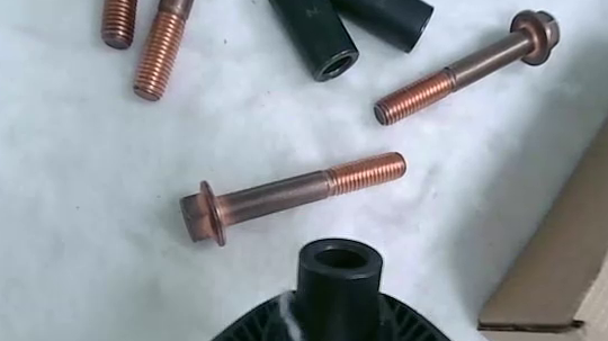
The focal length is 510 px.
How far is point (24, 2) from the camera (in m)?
0.16
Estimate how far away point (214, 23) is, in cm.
17.6
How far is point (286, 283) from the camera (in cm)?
16.7
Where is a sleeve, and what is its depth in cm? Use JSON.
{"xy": [339, 290], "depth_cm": 11.0}
